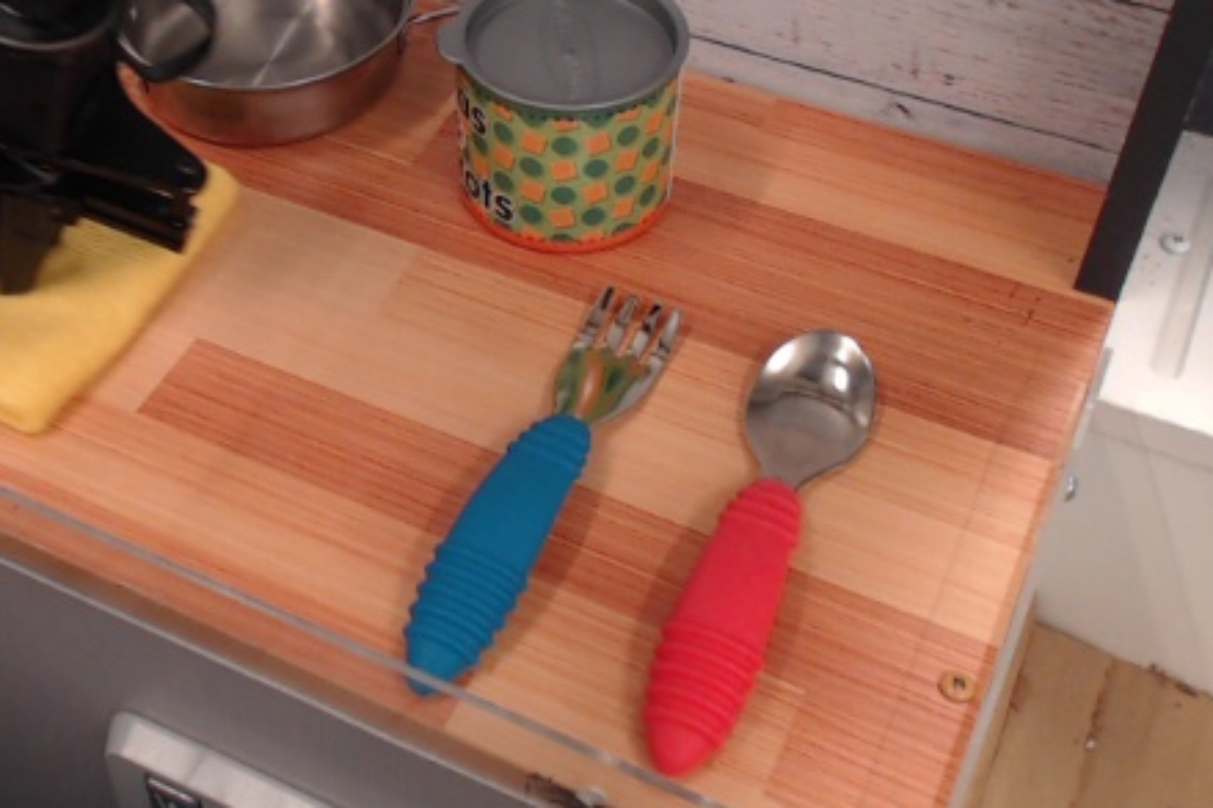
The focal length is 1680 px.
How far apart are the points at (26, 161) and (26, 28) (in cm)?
6.5
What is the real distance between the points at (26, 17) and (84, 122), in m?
0.05
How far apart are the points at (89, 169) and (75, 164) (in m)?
0.004
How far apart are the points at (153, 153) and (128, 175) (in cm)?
1.0
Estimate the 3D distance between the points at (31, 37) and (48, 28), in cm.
0.5
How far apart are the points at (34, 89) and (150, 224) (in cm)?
5.3
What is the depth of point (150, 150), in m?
0.45
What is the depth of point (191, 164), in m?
0.45
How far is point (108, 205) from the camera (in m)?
0.46
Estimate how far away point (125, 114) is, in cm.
45.3
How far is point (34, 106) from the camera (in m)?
0.43
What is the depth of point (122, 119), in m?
0.45
